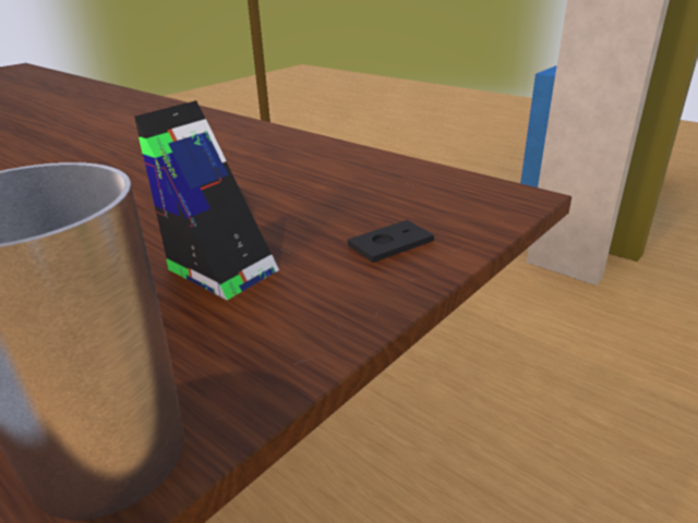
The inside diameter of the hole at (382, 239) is 0.027 meters.
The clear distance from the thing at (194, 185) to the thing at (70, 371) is 0.153 meters.
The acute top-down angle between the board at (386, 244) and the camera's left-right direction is 33 deg.
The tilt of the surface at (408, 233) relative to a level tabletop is 1 deg.
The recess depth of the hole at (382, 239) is 0.006 meters.
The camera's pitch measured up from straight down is 60 deg.
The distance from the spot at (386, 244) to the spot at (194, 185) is 0.232 meters.
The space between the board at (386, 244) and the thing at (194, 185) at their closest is 0.097 meters.
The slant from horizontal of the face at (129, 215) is 90 deg.
